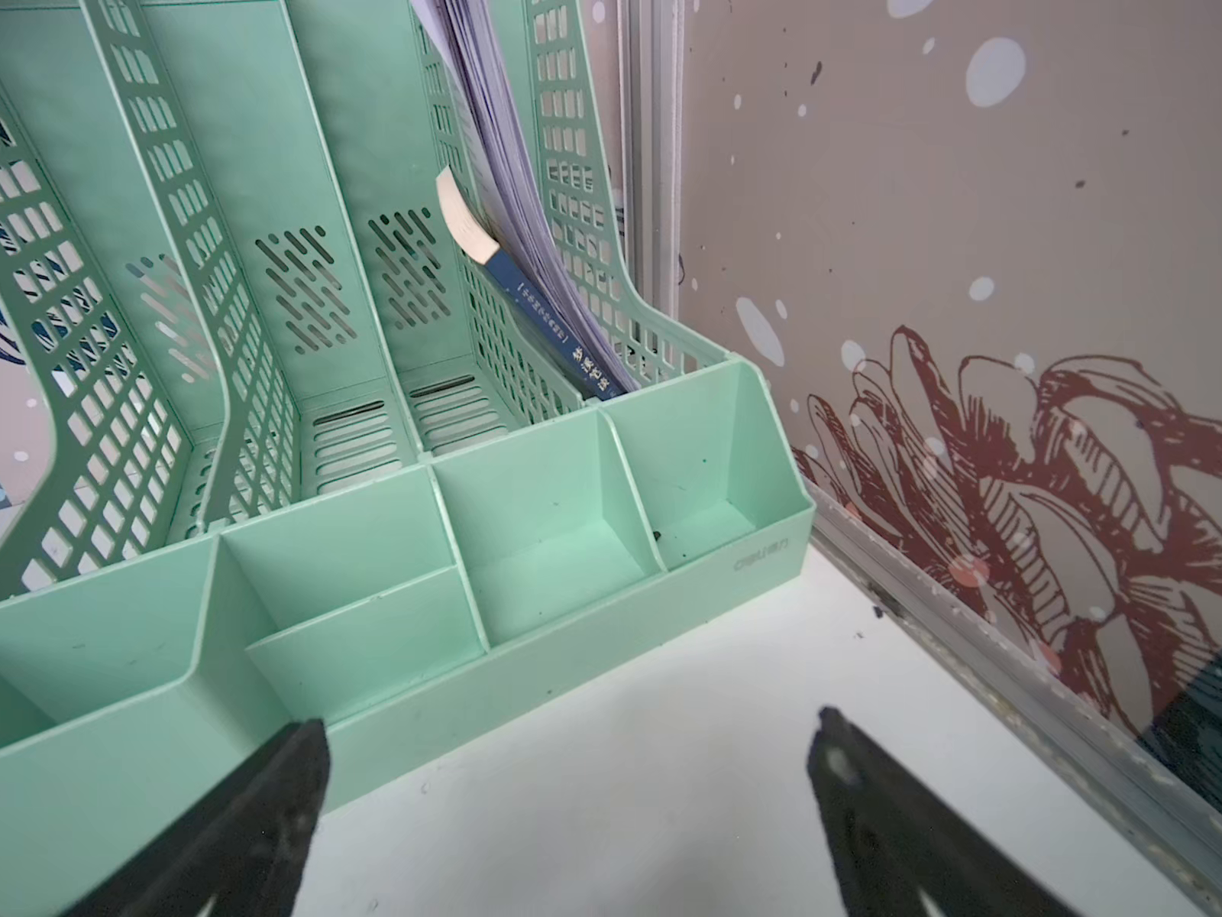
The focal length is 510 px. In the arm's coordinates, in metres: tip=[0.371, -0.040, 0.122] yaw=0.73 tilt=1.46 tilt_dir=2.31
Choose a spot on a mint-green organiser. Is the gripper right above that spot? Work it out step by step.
Mint-green organiser: at (457, 460)
Going straight down, the gripper lands: below the image
Gap right in the image ~ -0.049 m
Gap up in the image ~ 0.131 m
Image right, in the arm's axes = (cos(yaw), sin(yaw)) = (cos(0.73), sin(0.73)) = (0.745, 0.667)
Image up, in the arm's axes = (-sin(yaw), cos(yaw)) = (-0.667, 0.745)
Move = gap right * image right + gap up * image up = -0.049 * (0.745, 0.667) + 0.131 * (-0.667, 0.745) = (-0.124, 0.065) m
Target = tip + move = (0.371, -0.040) + (-0.124, 0.065) = (0.247, 0.025) m
Length of the move = sqrt((-0.124)**2 + 0.065**2) = 0.140 m
Lined up (within 0.02 m)? 0.140 >= 0.02, so no
